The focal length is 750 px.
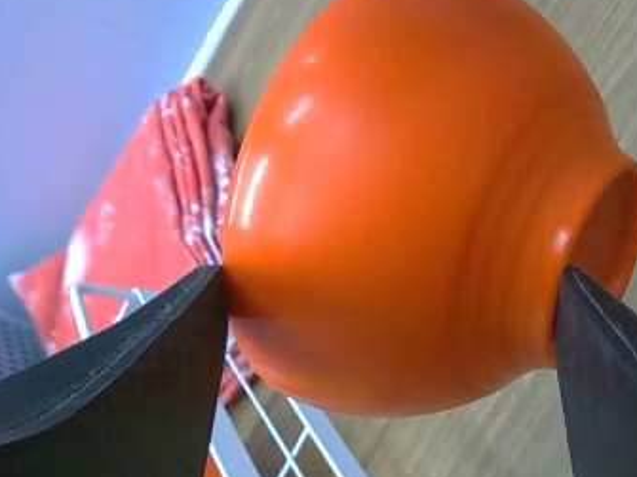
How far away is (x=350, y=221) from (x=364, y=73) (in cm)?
2.7

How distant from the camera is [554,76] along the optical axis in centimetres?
14.0

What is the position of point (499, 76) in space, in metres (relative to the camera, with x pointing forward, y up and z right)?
(0.134, 0.030, 0.034)

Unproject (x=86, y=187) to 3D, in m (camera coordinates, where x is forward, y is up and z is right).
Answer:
(0.705, 0.048, -0.207)

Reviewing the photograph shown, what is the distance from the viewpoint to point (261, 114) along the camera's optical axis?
0.141 m

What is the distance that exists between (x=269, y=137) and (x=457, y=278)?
0.043 meters

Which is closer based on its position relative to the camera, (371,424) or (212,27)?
(371,424)

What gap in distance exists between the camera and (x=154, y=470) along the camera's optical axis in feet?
0.367

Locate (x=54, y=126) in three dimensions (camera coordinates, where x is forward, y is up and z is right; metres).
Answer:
(0.659, 0.096, -0.221)

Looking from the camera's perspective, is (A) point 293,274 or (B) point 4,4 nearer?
(A) point 293,274

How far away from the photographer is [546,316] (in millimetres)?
139

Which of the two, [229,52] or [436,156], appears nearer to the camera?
[436,156]

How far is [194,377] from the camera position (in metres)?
0.128

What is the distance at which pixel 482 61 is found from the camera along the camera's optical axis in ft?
0.443

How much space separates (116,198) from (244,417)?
23.6cm

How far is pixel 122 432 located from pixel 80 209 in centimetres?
64.6

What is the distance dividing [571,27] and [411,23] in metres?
0.224

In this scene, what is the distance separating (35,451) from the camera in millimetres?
80

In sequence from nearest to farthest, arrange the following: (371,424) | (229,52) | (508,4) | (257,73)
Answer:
(508,4) < (371,424) < (257,73) < (229,52)

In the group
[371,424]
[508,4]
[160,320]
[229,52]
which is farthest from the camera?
[229,52]

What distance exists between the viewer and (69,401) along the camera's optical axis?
9.0 centimetres

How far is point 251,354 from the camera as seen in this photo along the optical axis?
0.157 meters
